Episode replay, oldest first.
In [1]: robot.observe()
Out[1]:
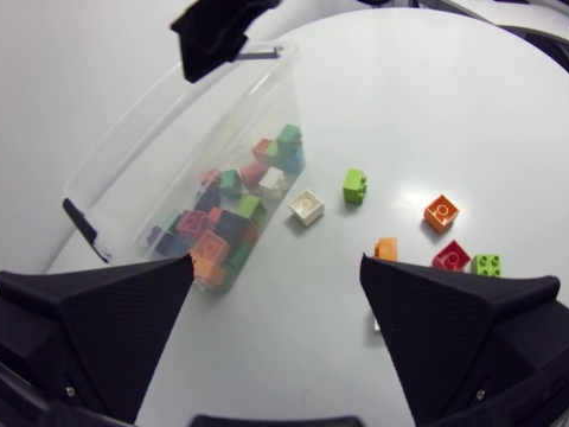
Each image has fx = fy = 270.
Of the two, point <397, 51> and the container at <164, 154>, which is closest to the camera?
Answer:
Of point <397, 51> and the container at <164, 154>, the one in front from the camera's view is the container at <164, 154>.
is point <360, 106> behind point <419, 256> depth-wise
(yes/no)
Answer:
Yes
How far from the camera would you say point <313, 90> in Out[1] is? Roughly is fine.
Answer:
In camera coordinates, point <313, 90> in Out[1] has a depth of 49 cm.
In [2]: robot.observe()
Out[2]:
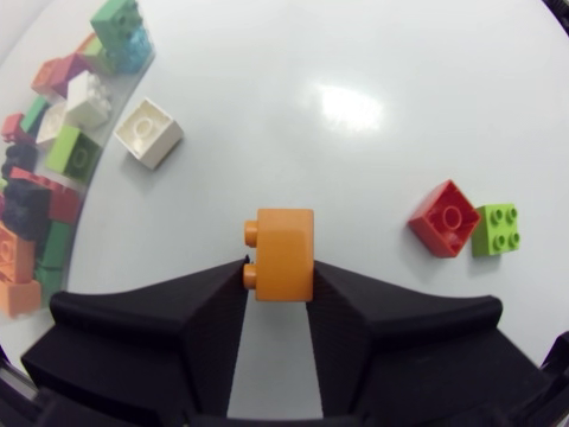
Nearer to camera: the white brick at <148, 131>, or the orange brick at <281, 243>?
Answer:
The white brick at <148, 131> and the orange brick at <281, 243> differ in depth, and the closer of them is the orange brick.
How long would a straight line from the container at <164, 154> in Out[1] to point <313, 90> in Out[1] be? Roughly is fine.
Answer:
Going straight from the container at <164, 154> in Out[1] to point <313, 90> in Out[1] covers 31 cm.
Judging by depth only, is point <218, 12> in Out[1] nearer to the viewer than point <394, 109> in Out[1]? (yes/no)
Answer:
Yes
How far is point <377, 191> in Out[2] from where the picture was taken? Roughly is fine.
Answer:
The depth at point <377, 191> in Out[2] is 15 cm.
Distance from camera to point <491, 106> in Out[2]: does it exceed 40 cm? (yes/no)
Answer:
No
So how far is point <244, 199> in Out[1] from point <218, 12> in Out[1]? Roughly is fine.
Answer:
A straight line from point <244, 199> in Out[1] to point <218, 12> in Out[1] would be 19 cm long.
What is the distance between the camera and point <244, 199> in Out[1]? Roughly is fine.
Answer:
The distance from the camera to point <244, 199> in Out[1] is 28 cm.
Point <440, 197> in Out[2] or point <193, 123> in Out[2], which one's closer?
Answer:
Point <193, 123> in Out[2] and point <440, 197> in Out[2] differ in depth, and the closer of them is point <440, 197> in Out[2].
